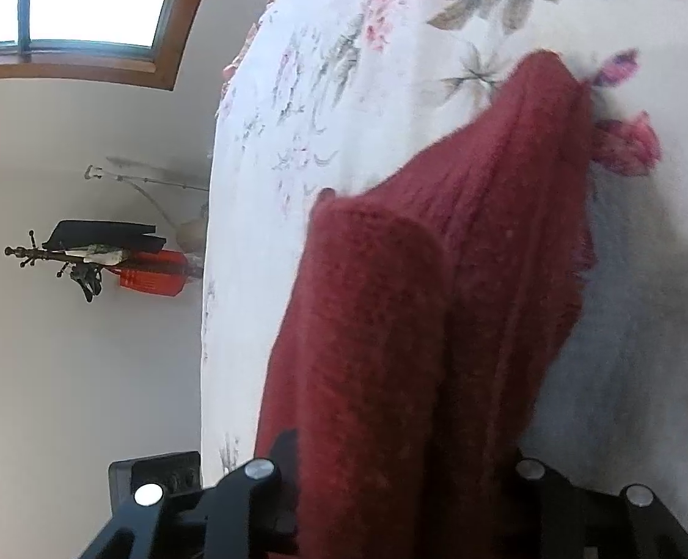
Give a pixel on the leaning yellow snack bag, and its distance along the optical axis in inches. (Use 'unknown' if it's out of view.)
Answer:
unknown
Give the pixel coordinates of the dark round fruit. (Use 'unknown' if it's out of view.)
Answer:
unknown
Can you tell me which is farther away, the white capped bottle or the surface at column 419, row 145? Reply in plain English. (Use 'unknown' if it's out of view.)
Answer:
unknown
